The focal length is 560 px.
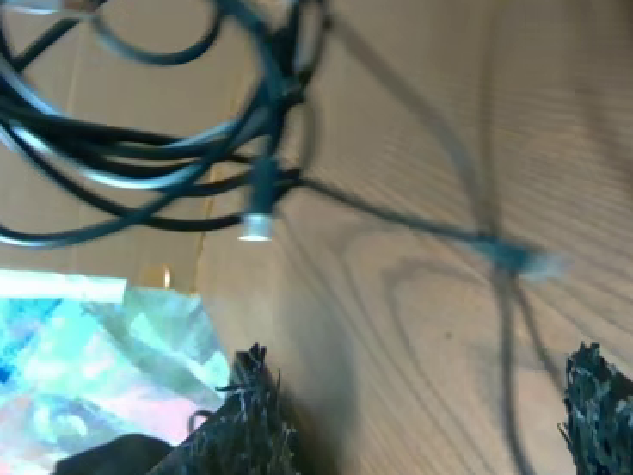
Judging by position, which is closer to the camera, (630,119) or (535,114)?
(630,119)

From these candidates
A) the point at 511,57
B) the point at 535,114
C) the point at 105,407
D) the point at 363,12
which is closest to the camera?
the point at 535,114

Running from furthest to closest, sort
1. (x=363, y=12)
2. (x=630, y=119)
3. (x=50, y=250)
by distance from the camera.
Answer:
(x=50, y=250)
(x=363, y=12)
(x=630, y=119)

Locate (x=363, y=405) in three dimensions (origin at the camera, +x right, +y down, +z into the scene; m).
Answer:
(0.034, 0.116, 0.390)

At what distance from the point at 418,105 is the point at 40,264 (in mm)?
709

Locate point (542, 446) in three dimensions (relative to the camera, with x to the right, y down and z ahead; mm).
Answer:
(99, 92, 236)

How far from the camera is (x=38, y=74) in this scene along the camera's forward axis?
2.629 ft

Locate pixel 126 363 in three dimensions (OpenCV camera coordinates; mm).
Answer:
(-304, 206, 981)

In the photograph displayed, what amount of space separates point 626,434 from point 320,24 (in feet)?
1.84

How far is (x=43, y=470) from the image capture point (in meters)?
0.99

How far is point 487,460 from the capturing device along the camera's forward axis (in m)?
0.27

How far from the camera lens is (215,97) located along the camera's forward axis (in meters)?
0.88

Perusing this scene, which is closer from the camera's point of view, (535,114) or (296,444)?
(535,114)

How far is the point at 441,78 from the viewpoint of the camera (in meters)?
0.35

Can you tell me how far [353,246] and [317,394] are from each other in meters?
0.13

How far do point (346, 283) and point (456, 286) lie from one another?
142 mm

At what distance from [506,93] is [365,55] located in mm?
200

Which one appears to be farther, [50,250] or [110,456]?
[50,250]

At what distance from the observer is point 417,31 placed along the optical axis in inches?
15.15

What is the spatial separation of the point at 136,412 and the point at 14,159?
45.6cm

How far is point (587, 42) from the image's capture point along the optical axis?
236 mm

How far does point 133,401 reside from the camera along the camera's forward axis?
100.4 cm

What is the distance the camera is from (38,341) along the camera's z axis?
0.93 m
